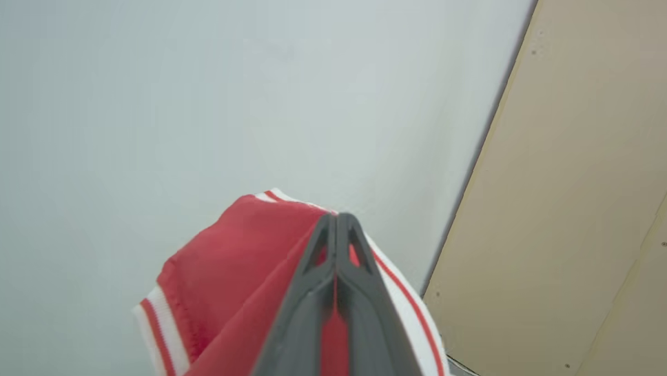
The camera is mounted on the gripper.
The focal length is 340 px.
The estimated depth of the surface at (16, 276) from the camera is 0.33 meters.
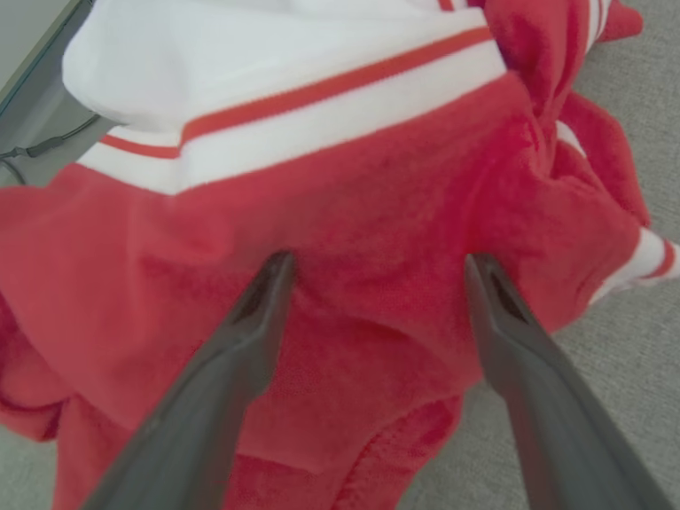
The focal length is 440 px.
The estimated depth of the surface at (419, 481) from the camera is 0.12 meters.
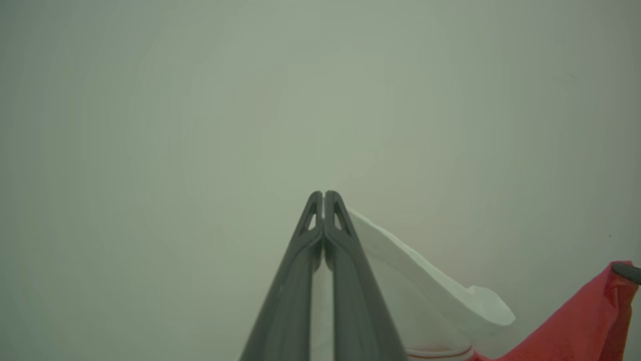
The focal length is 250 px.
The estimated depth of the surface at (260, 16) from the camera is 0.37 meters.
